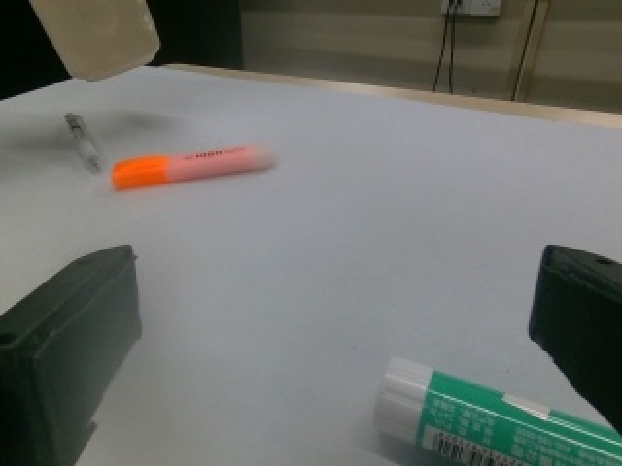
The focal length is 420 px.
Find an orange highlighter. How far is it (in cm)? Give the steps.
Pixel: (150, 169)
Edge pixels: (111, 176), (269, 153)
Apparent size = sqrt((269 - 111)**2 + (176 - 153)**2) = 160 px
Physical size ~ 11.6 cm
Depth = focal length * physical size / apparent size = 420 * 11.6 / 160 = 30.4 cm
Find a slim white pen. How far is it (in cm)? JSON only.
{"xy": [88, 150], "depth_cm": 35.3}
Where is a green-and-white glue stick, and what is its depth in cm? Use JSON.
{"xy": [483, 428], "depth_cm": 12.3}
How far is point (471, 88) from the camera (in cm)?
139.1
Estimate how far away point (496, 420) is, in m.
0.12
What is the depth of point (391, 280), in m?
0.21
